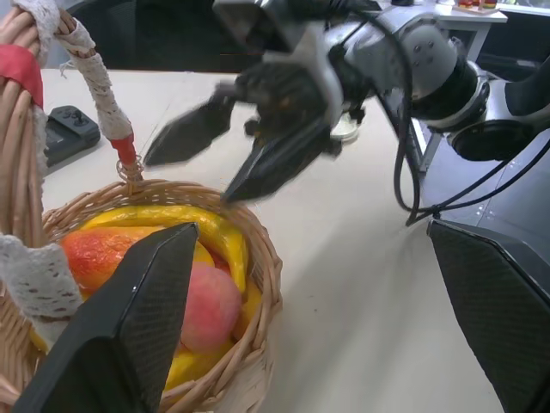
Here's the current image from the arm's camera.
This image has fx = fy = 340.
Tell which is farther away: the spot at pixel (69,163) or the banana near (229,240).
the spot at pixel (69,163)
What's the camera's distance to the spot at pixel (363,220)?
approximately 40.0 cm
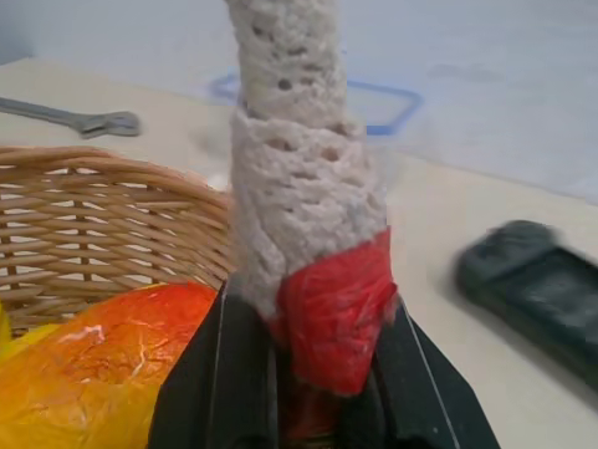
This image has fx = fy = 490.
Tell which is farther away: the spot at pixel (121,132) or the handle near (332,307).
the spot at pixel (121,132)
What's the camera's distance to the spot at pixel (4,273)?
approximately 21.3 cm
